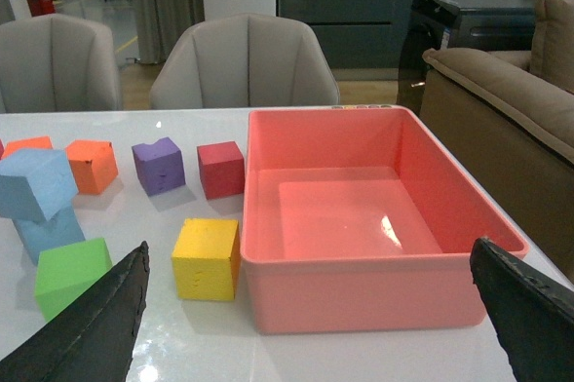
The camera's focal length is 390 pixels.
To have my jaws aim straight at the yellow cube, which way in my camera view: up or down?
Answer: Down
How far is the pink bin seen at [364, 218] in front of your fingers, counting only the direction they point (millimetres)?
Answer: ~344 mm
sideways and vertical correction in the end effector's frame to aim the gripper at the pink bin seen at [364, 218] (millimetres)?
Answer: Right: 129 mm, then down: 258 mm
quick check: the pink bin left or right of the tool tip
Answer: Right
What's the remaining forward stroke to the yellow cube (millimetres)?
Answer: ~213 mm
